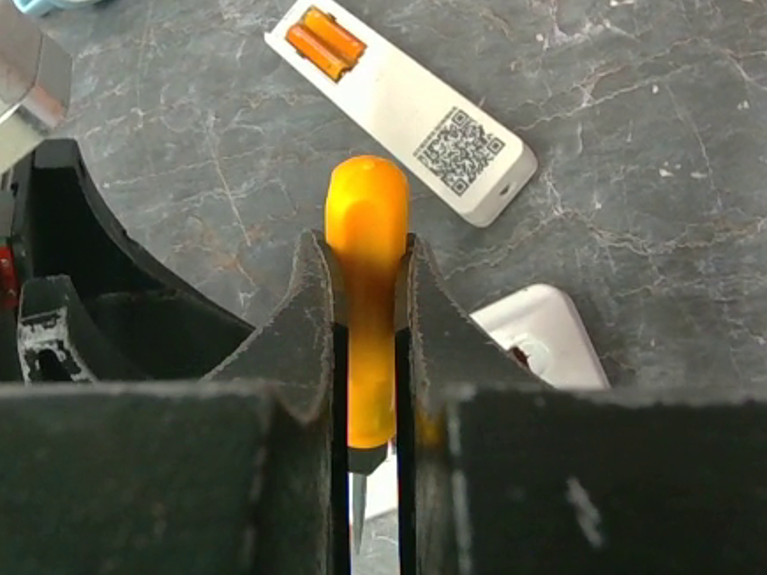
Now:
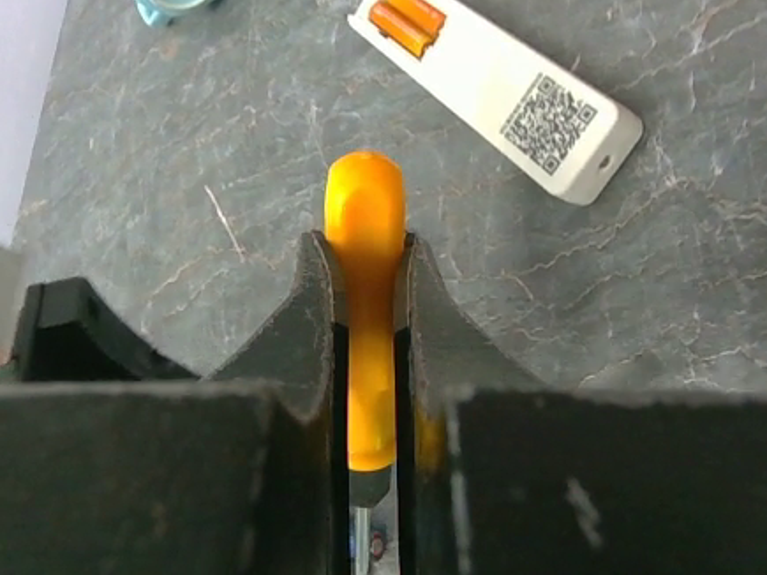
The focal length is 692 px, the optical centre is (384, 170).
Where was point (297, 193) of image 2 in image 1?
[185, 198]
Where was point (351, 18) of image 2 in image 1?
[268, 35]
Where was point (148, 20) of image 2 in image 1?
[23, 8]
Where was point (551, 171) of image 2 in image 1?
[459, 193]
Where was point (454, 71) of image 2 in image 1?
[370, 96]
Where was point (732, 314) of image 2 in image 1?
[603, 325]
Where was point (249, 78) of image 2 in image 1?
[139, 81]
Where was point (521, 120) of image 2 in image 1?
[434, 146]
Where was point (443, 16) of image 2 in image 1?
[364, 46]
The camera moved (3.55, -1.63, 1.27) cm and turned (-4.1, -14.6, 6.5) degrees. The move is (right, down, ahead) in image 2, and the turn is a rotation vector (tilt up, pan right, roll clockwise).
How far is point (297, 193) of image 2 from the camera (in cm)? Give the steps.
Same point in image 1: (185, 198)
Lens distortion: small
Corrected for the turn = (185, 198) rotated by (4.1, 14.6, -6.5) degrees = (368, 160)
Parallax in x = 368 − 297 = 71 px
Pixels from centre = 368 − 384 = -16 px
Depth = (focal length × move right − pixels from centre × move ahead) / parallax = (692 × 3.55 − (-16) × 1.27) / 71 = (2456.6 − (-20.32)) / 71 = 2476.92 / 71 = 34.9 cm
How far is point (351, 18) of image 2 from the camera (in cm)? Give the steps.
Same point in image 1: (268, 35)
Lens distortion: small
Corrected for the turn = (268, 35) rotated by (4.1, 14.6, -6.5) degrees = (427, -11)
Parallax in x = 427 − 351 = 76 px
Pixels from centre = 427 − 384 = 43 px
Depth = (focal length × move right − pixels from centre × move ahead) / parallax = (692 × 3.55 − 43 × 1.27) / 76 = (2456.6 − 54.61) / 76 = 2401.99 / 76 = 31.6 cm
